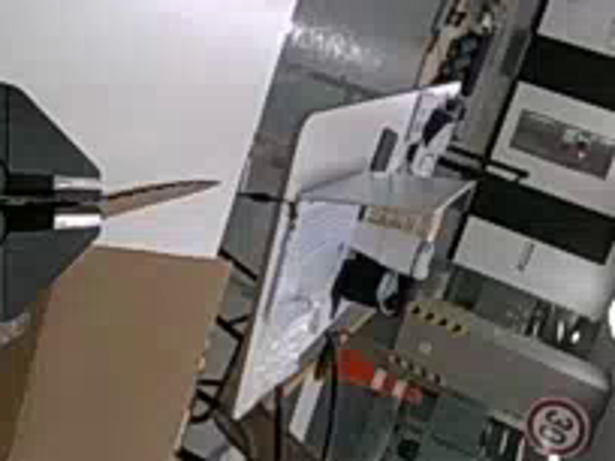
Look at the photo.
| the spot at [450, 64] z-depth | 484 cm |
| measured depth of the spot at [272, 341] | 123 cm |
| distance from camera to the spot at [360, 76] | 335 cm |
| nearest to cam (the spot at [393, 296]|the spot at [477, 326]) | the spot at [393, 296] |
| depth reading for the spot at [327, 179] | 120 cm |
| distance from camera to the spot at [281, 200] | 105 cm |
